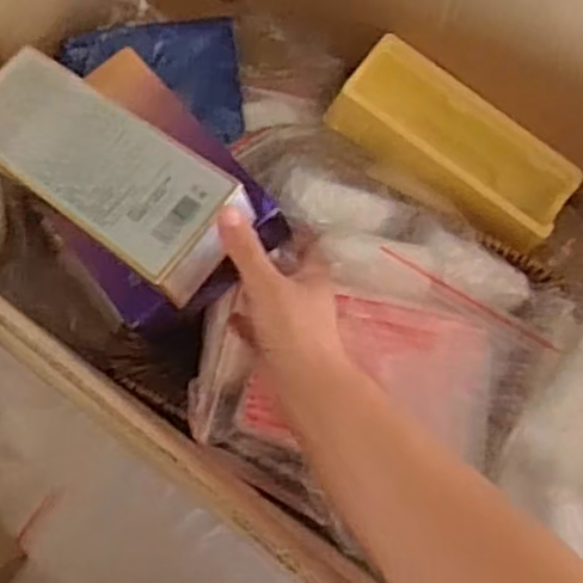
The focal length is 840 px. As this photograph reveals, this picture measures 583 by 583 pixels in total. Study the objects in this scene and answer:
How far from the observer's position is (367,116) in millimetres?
624

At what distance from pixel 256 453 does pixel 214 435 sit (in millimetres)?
31

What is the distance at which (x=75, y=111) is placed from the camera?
0.56 meters

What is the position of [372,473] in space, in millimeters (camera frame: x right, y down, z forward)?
(39, 87, 411)

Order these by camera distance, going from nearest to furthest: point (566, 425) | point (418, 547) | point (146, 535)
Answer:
point (418, 547), point (566, 425), point (146, 535)

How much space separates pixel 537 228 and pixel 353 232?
5.51 inches

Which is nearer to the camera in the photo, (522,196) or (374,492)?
(374,492)

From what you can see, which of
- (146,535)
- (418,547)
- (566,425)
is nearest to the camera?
(418,547)

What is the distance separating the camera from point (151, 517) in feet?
2.04

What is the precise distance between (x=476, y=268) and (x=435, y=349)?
66 mm

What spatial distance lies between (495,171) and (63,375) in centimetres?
39.6

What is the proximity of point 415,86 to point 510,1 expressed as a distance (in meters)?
0.12

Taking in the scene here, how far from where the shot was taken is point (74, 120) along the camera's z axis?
21.98 inches

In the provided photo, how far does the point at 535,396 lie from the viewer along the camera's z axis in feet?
1.89

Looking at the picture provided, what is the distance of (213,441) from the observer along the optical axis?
1.912 feet

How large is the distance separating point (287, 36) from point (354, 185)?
175 millimetres

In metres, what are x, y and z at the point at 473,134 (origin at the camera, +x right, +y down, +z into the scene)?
(0.147, -0.126, 0.663)

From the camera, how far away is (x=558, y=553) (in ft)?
1.18

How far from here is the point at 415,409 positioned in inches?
22.09

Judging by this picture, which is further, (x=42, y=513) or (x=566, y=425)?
(x=42, y=513)

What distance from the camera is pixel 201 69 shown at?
69.5 centimetres

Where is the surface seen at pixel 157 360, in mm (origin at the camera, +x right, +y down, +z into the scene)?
(-96, 49, 606)

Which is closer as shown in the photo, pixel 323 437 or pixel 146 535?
pixel 323 437
